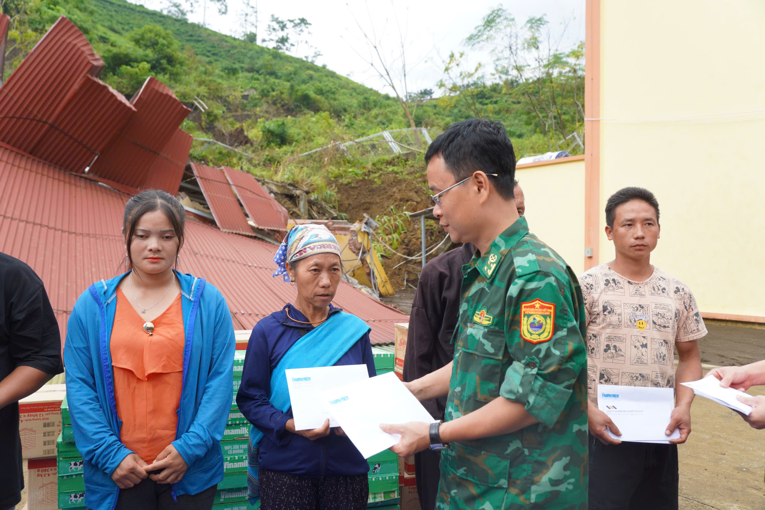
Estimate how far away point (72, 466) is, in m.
2.232
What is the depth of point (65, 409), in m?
2.201
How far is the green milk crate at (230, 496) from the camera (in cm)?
257.6
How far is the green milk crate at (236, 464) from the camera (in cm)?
257.4
